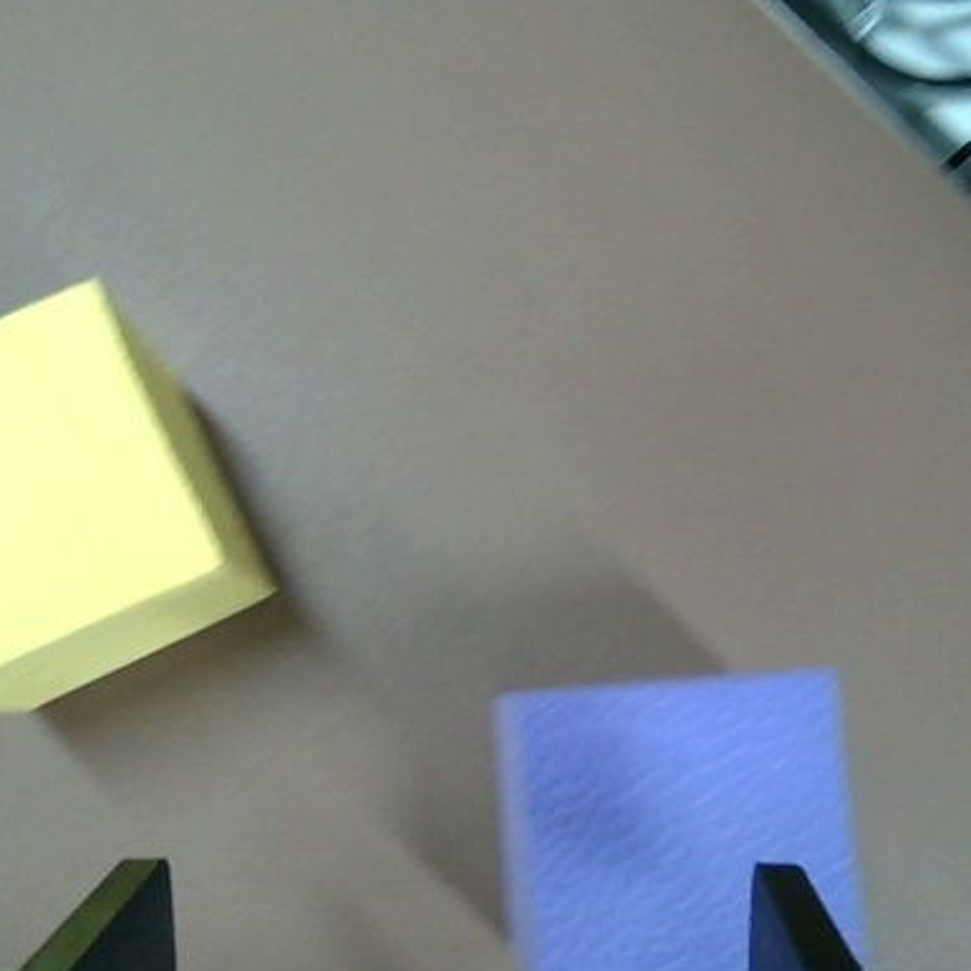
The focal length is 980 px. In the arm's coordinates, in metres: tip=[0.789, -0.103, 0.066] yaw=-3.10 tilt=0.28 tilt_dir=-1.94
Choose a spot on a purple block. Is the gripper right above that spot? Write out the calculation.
Purple block: pixel (646, 790)
Going straight down, the gripper lands at: (448, 858)
Error right in the image ≈ 0.034 m
Error up in the image ≈ 0.019 m
Image right, in the arm's axes = (cos(yaw), sin(yaw)) = (cos(-3.10), sin(-3.10)) = (-0.999, -0.042)
Image up, in the arm's axes = (-sin(yaw), cos(yaw)) = (0.042, -0.999)
Move = error right × image right + error up × image up = 0.034 × (-0.999, -0.042) + 0.019 × (0.042, -0.999) = (-0.033, -0.020) m
Target = tip + move = (0.789, -0.103) + (-0.033, -0.020) = (0.756, -0.123) m
Distance to move = √((-0.033)² + (-0.020)²) = 0.039 m
Lined up (within 0.02 m)? 0.039 ≥ 0.02, so no
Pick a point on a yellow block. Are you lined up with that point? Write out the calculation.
Yellow block: pixel (13, 493)
Going straight down, the gripper lands at: (448, 858)
Error right in the image ≈ -0.080 m
Error up in the image ≈ 0.074 m
Image right, in the arm's axes = (cos(yaw), sin(yaw)) = (cos(-3.10), sin(-3.10)) = (-0.999, -0.042)
Image up, in the arm's axes = (-sin(yaw), cos(yaw)) = (0.042, -0.999)
Move = error right × image right + error up × image up = -0.080 × (-0.999, -0.042) + 0.074 × (0.042, -0.999) = (0.083, -0.071) m
Target = tip + move = (0.789, -0.103) + (0.083, -0.071) = (0.872, -0.174) m
Distance to move = √(0.083² + (-0.071)²) = 0.109 m
Lined up (within 0.02 m)? 0.109 ≥ 0.02, so no
